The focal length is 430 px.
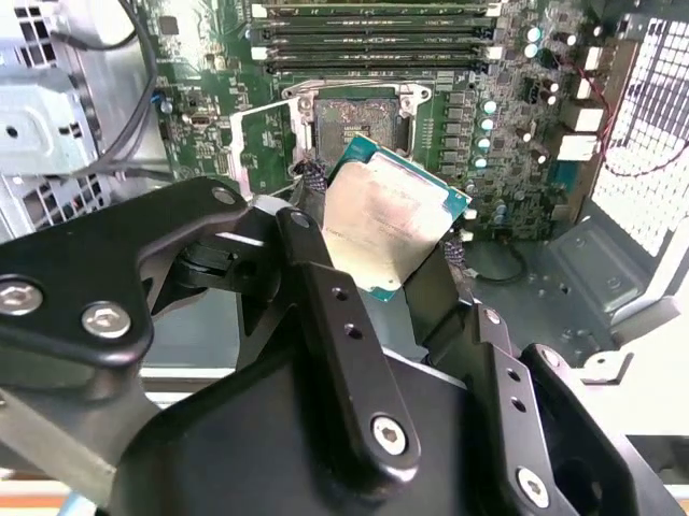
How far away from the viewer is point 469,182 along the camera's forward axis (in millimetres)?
327

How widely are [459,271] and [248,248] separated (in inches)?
2.79

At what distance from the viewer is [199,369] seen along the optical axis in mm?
232

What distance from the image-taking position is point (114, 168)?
340mm

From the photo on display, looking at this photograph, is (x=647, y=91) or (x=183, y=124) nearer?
(x=647, y=91)

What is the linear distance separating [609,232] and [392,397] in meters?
0.262

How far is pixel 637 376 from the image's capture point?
231 mm

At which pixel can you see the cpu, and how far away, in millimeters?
(393, 225), 144 millimeters

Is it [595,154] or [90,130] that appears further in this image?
[595,154]

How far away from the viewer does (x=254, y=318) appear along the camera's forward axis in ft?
0.354

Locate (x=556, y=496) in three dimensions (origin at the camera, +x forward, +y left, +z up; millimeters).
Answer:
(67, -34, -38)

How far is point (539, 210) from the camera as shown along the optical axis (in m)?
0.341

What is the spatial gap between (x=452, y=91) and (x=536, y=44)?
5.8cm

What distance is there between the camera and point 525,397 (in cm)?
8.8

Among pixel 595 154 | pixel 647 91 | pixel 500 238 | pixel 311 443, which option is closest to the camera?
pixel 311 443

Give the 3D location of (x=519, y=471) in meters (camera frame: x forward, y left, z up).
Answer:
(0.068, -0.028, -0.035)

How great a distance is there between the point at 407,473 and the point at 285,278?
1.92 inches

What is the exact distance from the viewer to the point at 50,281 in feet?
0.201
